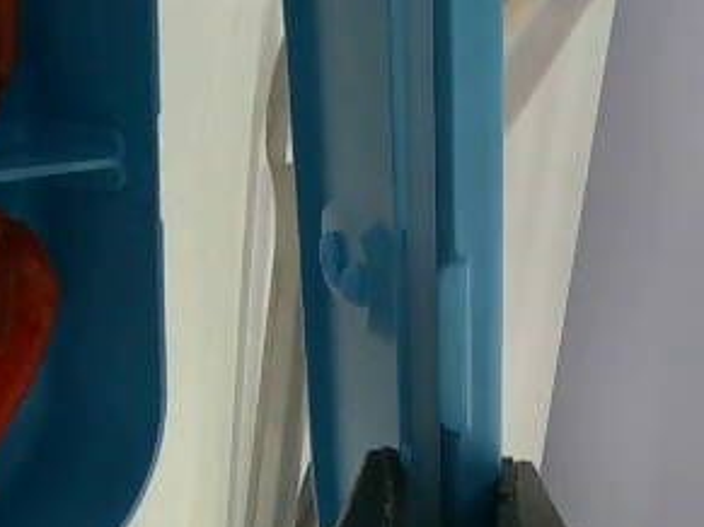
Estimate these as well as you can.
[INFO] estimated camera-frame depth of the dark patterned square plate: Not in frame.
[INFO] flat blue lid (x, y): [402, 129]
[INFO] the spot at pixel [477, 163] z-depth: 119 mm.
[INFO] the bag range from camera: Not visible.
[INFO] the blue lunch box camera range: 242 mm.
